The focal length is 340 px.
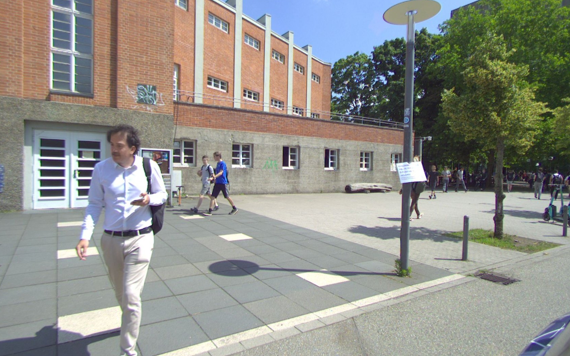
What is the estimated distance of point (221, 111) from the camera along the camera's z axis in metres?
15.8

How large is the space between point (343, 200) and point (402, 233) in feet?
23.9

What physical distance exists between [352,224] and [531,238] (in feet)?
14.0

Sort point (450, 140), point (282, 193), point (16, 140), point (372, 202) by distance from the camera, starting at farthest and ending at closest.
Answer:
point (450, 140) > point (282, 193) > point (372, 202) > point (16, 140)

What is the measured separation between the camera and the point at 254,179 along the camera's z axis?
664 inches

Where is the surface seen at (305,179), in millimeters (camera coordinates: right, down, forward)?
(1142, 81, 18739)

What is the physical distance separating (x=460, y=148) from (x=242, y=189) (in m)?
23.6

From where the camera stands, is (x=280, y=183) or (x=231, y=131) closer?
(x=231, y=131)

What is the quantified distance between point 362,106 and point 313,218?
3217 centimetres

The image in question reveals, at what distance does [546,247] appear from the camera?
749 centimetres

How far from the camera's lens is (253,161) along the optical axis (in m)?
16.9

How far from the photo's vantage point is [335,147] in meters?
20.0

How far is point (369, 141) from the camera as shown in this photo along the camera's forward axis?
21538mm

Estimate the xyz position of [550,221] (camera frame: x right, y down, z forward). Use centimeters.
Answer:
(860, 136, 1138)

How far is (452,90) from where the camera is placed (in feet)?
28.8

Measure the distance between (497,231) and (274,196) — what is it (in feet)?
30.6

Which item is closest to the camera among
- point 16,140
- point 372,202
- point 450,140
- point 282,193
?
point 16,140

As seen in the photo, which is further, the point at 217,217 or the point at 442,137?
the point at 442,137

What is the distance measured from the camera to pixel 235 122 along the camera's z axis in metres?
16.2

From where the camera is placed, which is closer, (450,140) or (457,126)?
(457,126)

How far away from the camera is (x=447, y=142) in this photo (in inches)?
1270

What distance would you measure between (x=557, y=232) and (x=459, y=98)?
4.39 metres

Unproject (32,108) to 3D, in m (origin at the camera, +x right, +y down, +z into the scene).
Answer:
(-7.17, -1.89, 9.27)
